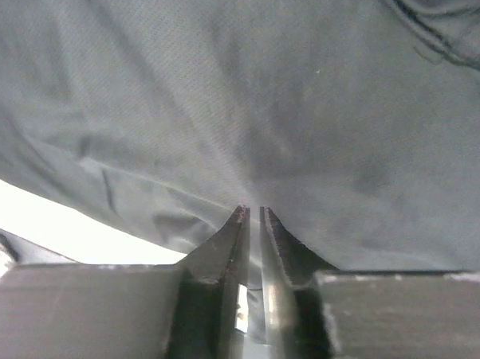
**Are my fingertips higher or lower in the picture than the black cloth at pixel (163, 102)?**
lower

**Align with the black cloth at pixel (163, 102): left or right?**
left

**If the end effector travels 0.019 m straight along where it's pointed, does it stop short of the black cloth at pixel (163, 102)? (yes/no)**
yes

